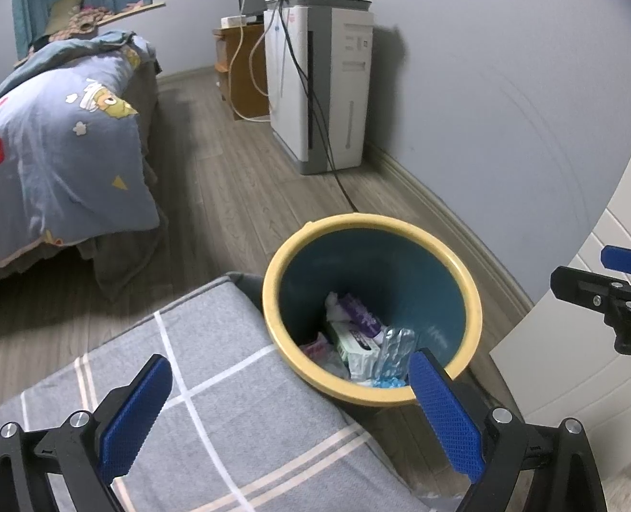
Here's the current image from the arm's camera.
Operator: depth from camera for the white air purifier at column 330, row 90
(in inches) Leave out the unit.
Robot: 31
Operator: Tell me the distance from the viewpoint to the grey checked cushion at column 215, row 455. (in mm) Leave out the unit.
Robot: 222
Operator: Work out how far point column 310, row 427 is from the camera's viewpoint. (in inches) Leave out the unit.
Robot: 10
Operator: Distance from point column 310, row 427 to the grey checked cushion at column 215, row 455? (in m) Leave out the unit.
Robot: 0.10
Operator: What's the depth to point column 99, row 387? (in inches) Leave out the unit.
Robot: 10
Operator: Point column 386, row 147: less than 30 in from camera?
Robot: Nope
